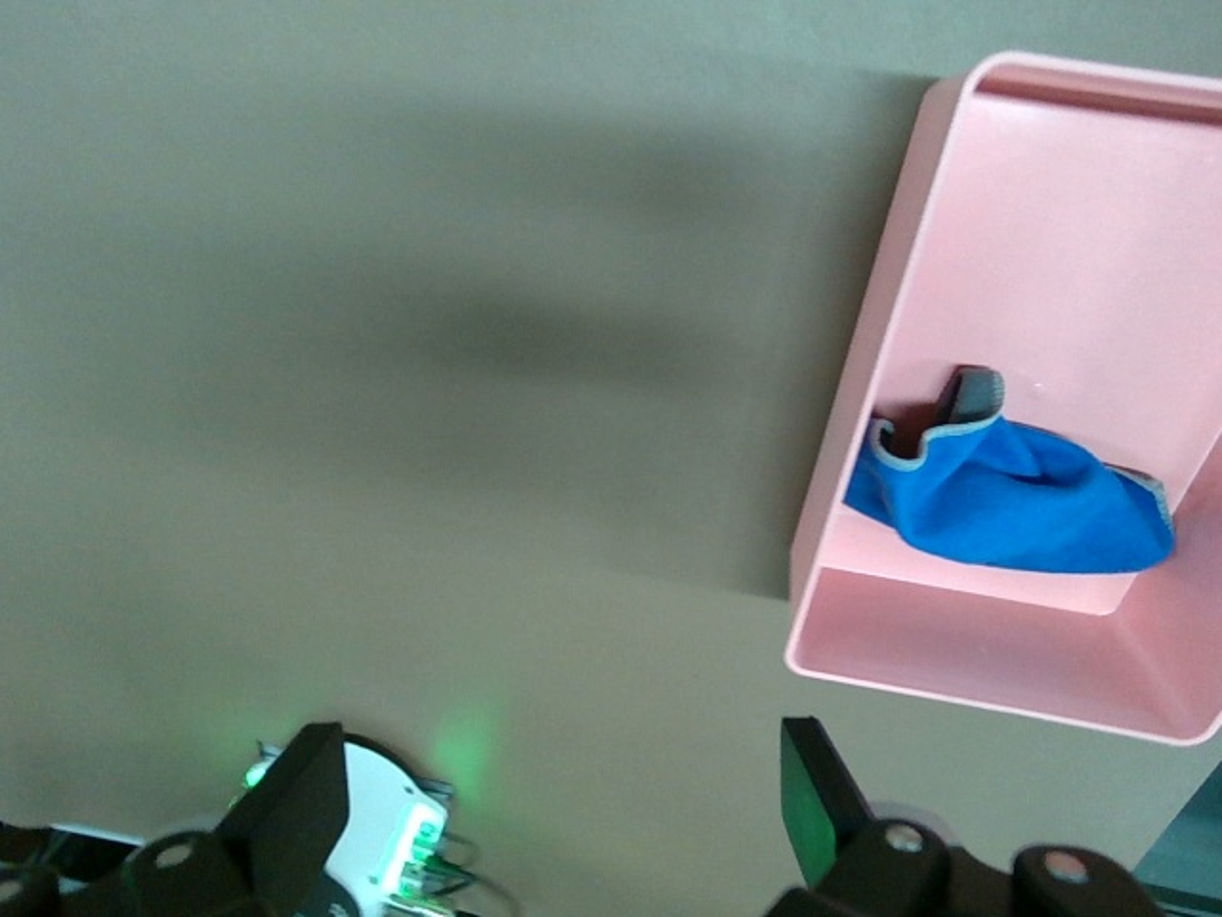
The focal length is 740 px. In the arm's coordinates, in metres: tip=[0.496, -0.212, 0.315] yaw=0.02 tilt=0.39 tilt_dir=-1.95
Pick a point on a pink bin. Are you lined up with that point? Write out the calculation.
Pink bin: pixel (1051, 253)
Spot straight below the gripper: (675, 317)
Gap right in the image ~ 0.203 m
Gap up in the image ~ 0.044 m
Image right, in the arm's axes = (cos(yaw), sin(yaw)) = (cos(0.02), sin(0.02)) = (1.000, 0.020)
Image up, in the arm's axes = (-sin(yaw), cos(yaw)) = (-0.020, 1.000)
Move = gap right * image right + gap up * image up = 0.203 * (1.000, 0.020) + 0.044 * (-0.020, 1.000) = (0.202, 0.048) m
Target = tip + move = (0.496, -0.212) + (0.202, 0.048) = (0.698, -0.164) m
Distance to move = sqrt(0.202**2 + 0.048**2) = 0.208 m
Lined up (within 0.02 m)? 0.208 >= 0.02, so no
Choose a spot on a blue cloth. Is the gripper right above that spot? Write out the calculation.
Blue cloth: pixel (995, 491)
Spot straight below the gripper: (675, 317)
Gap right in the image ~ 0.186 m
Gap up in the image ~ -0.080 m
Image right, in the arm's axes = (cos(yaw), sin(yaw)) = (cos(0.02), sin(0.02)) = (1.000, 0.020)
Image up, in the arm's axes = (-sin(yaw), cos(yaw)) = (-0.020, 1.000)
Move = gap right * image right + gap up * image up = 0.186 * (1.000, 0.020) + (-0.080) * (-0.020, 1.000) = (0.188, -0.076) m
Target = tip + move = (0.496, -0.212) + (0.188, -0.076) = (0.684, -0.288) m
Distance to move = sqrt(0.188**2 + (-0.076)**2) = 0.203 m
Lined up (within 0.02 m)? 0.203 >= 0.02, so no
